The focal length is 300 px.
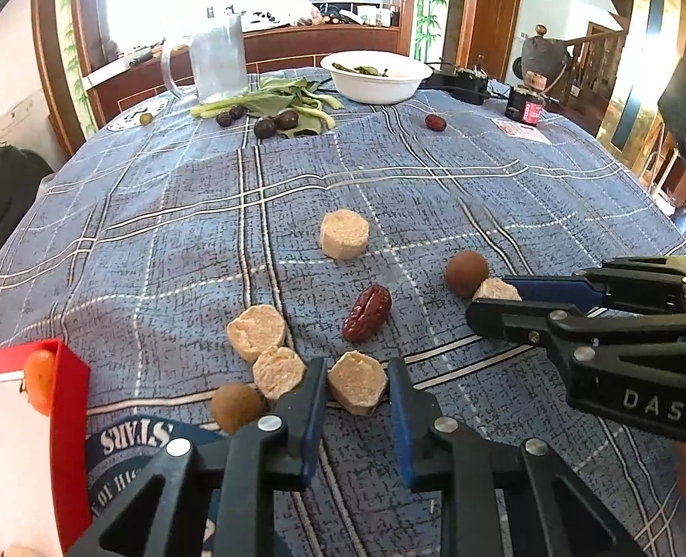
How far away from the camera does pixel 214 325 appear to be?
0.142 meters

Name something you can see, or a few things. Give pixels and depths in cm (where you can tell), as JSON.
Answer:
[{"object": "white bowl", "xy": [376, 76]}, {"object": "orange fruit", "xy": [41, 380]}, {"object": "red box", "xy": [70, 413]}, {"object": "red date", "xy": [367, 313], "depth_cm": 13.4}, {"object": "glass jug", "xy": [219, 60]}]

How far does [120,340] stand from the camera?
0.133 m

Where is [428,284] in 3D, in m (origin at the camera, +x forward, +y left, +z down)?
(0.159, -0.046, 0.003)

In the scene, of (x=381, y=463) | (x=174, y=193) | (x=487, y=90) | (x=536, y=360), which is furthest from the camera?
(x=487, y=90)

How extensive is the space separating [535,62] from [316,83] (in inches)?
117.90

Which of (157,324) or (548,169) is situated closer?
(157,324)

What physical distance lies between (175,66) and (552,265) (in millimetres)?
1177

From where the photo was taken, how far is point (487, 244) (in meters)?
0.181

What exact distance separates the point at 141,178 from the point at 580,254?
1.320ft

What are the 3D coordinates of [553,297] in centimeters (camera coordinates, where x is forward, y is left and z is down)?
(12.2, -10.3, 0.8)

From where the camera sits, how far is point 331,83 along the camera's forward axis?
41.5 centimetres

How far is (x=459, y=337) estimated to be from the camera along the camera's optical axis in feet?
0.452

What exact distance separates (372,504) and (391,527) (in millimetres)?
13

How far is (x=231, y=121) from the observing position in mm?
312

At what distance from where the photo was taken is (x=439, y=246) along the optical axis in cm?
17.8

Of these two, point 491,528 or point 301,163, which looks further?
point 301,163

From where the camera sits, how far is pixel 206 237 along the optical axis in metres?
0.183
